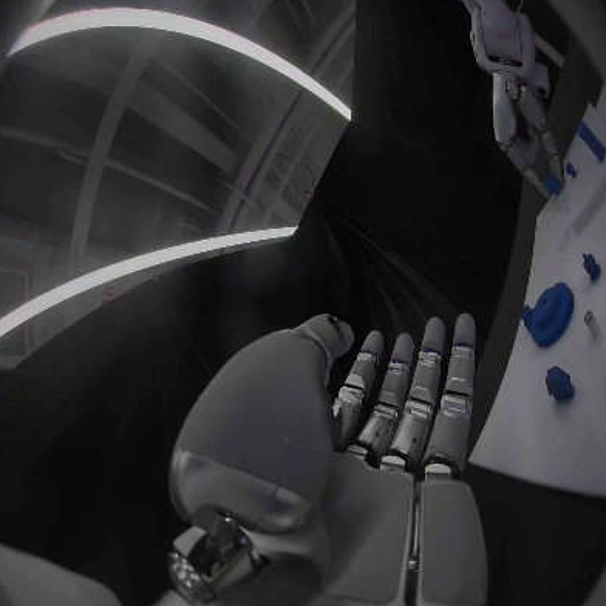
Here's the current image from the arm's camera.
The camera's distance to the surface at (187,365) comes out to 63 centimetres.
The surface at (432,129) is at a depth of 114 centimetres.
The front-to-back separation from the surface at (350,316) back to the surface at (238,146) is 103 centimetres.
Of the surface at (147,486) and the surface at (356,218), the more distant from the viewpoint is the surface at (356,218).
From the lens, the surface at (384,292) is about 117 centimetres away.
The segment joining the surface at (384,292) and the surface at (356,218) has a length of 52 centimetres.
